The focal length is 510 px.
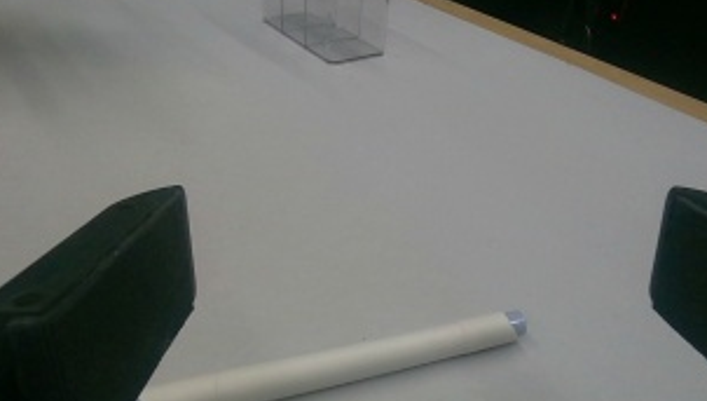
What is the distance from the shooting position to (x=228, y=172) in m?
0.29

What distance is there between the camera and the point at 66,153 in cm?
29.2

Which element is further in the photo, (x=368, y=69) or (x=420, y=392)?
(x=368, y=69)

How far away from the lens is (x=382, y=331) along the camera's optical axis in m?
0.21

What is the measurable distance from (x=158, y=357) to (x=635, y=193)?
0.997ft

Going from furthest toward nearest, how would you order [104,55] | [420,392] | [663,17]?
[663,17], [104,55], [420,392]

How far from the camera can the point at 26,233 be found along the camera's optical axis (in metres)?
0.24

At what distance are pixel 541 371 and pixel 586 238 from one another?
9.6 cm

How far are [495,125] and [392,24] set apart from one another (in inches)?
8.65

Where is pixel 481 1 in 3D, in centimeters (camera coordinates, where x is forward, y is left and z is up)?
(161.1, -41.5, 64.8)

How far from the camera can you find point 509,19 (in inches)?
64.14

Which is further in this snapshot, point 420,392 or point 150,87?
point 150,87

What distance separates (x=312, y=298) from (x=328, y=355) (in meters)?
0.04

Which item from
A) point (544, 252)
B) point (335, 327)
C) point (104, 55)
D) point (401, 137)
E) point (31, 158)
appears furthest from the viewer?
point (104, 55)

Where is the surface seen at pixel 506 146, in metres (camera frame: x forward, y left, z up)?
(0.338, -0.103, 0.036)

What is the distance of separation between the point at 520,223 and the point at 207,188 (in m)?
0.17

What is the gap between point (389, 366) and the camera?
0.19 meters

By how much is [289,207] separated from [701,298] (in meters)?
0.21

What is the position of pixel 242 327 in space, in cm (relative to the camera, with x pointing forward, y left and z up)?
(20.6, 4.4, -5.0)

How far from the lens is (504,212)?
280 millimetres

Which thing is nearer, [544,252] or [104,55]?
[544,252]

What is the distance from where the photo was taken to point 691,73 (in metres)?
1.62

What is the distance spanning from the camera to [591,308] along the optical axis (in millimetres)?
227
